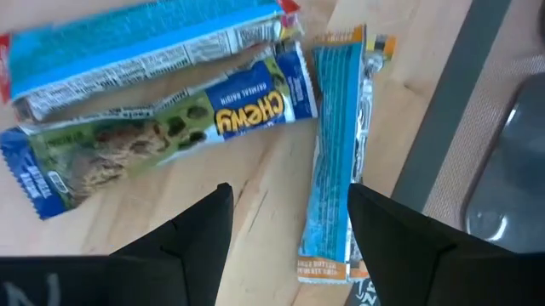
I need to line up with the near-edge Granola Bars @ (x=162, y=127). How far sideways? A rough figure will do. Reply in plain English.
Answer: Compared with the fingertips, the near-edge Granola Bars @ (x=162, y=127) sits off to the side by 0.06 m to the left.
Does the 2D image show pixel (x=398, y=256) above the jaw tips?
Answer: No.
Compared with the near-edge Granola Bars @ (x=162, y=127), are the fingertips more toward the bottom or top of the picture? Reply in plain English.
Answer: The fingertips are closer to the bottom edge than the near-edge Granola Bars @ (x=162, y=127).
